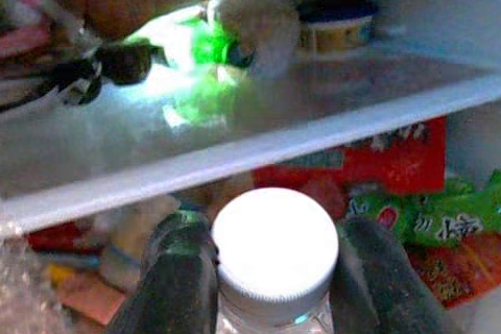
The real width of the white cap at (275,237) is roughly 1 in.
